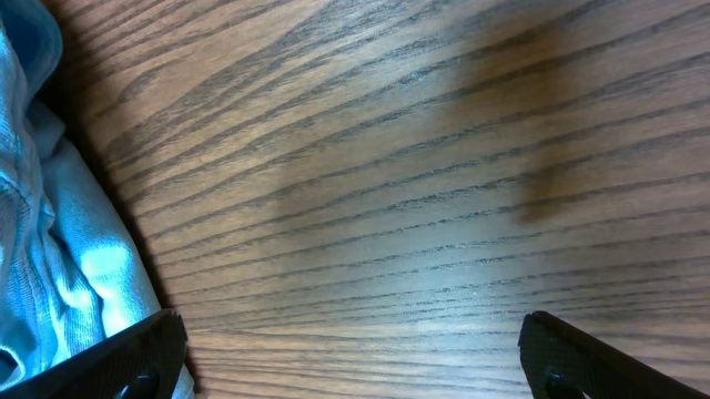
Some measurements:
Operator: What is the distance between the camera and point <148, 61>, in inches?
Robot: 5.0 inches.
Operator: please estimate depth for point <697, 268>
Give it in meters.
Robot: 0.107 meters.
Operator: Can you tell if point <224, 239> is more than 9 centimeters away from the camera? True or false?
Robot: True.
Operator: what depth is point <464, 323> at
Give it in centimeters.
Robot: 13.7 centimeters.
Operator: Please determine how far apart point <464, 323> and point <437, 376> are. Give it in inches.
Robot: 1.3 inches.
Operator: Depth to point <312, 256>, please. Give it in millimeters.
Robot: 144 millimeters.
